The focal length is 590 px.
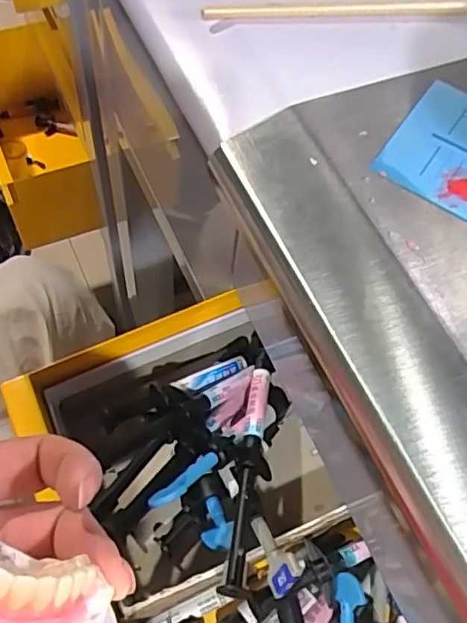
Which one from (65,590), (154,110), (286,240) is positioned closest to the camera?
(65,590)

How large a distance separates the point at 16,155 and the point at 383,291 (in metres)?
0.802

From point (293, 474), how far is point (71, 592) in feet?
0.684

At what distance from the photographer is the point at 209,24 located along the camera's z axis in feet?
0.821

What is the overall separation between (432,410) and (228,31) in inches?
6.82

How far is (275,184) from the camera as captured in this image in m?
0.213

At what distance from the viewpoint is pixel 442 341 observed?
0.181m

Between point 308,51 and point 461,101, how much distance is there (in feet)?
0.217

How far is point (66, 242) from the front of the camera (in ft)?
2.629

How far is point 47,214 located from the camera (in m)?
0.745

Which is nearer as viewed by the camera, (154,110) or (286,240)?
(286,240)

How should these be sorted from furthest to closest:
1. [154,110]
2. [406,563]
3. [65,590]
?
[154,110], [406,563], [65,590]

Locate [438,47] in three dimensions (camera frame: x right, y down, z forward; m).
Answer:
(0.085, -0.109, 0.254)

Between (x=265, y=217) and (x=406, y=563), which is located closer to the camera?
(x=265, y=217)

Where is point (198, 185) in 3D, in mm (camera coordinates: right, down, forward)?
(-49, -169, 813)

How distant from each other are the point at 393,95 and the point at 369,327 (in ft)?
0.340

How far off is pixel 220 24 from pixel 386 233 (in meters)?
0.119

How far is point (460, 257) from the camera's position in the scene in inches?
7.72

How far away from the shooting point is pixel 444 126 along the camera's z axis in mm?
226

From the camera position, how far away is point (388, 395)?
0.177 metres

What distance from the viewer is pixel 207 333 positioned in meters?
0.347

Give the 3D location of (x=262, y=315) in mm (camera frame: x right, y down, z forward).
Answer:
(18, 3, 361)
